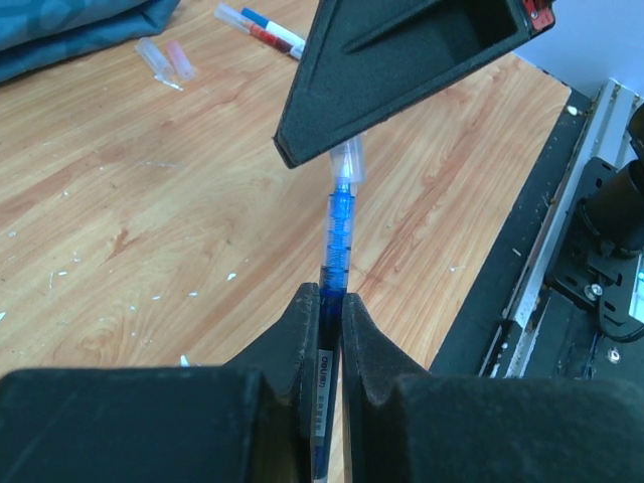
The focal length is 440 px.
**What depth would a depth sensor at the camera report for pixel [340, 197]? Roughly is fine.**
Maybe 14 cm.

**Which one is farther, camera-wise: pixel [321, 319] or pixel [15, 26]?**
It would be pixel [15, 26].

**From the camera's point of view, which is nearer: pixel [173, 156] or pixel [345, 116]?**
Pixel [345, 116] is closer.

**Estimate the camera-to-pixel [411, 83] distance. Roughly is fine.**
That's 14 cm.

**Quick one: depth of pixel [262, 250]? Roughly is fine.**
Somewhere near 30 cm.

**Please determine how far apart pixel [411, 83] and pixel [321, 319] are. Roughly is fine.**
Just about 8 cm.

